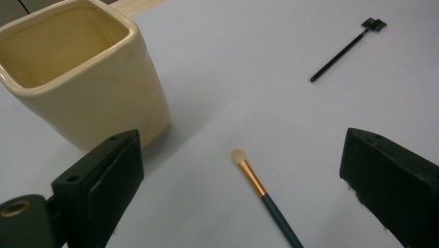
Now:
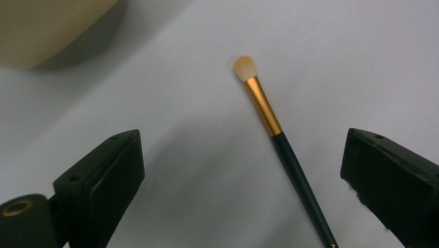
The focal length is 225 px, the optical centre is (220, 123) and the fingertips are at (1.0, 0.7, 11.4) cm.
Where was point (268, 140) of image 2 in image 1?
[257, 200]
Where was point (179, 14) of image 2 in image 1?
[198, 131]
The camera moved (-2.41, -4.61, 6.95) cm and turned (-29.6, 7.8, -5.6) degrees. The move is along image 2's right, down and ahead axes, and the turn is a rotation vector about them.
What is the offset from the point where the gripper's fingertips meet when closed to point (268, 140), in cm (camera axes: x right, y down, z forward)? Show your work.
In image 1: (257, 200)
Lens distortion: small
Without the rotation = (257, 200) rotated by (29.6, -7.8, 5.6) degrees = (223, 82)
Shift in y = 82 − 140 = -58 px
Pixels from centre = 82 − 123 = -41 px
Depth = (focal length × move down − pixels from centre × move ahead) / shift = (225 × (-4.61) − (-41) × 6.95) / (-58) = (-1037.25 − (-284.95)) / (-58) = -752.3 / (-58) = 13.0 cm
Right of the camera = (x − centre x) × depth / focal length = (268 − 220) × 13.0 / 225 = 2.8 cm
Down from the camera = (y − centre y) × depth / focal length = (140 − 123) × 13.0 / 225 = 1.0 cm
From the fingertips = (right, down, depth) − fingertips = (2.8, 1.0, 13.0) − (1.0, 0.7, 11.4) = (1.8, 0.3, 1.6) cm
Between the fingers? no
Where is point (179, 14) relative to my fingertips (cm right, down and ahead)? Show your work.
In image 1: (198, 131)
Lens distortion: small, but the shift is too small to rely on once the turn is undone
Depth ≈ 13.1 cm
Right of the camera = (x − centre x) × depth / focal length = (179 − 220) × 13.1 / 225 = -2.4 cm
Down from the camera = (y − centre y) × depth / focal length = (14 − 123) × 13.1 / 225 = -6.3 cm
From the fingertips = (right, down, depth) − fingertips = (-2.4, -6.3, 13.1) − (1.0, 0.7, 11.4) = (-3.4, -7.0, 1.7) cm
Between the fingers? no
